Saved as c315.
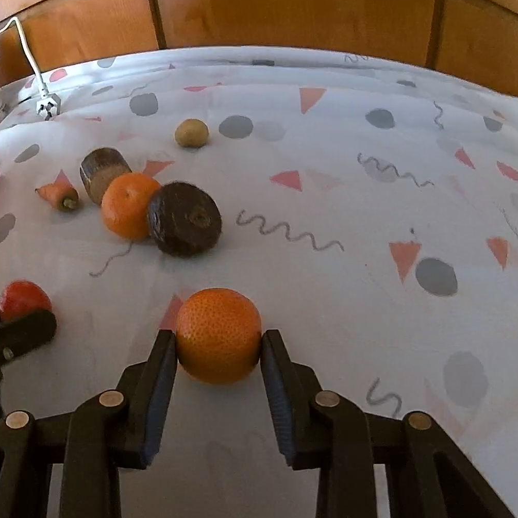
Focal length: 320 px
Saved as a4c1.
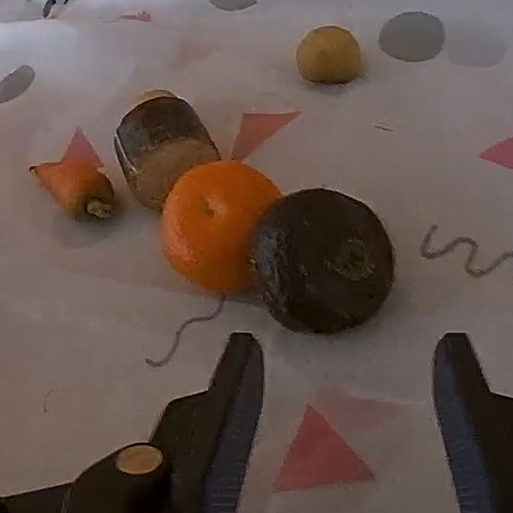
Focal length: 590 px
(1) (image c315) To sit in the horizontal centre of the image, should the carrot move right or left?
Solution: Right.
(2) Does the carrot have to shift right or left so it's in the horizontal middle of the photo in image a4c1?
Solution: Right.
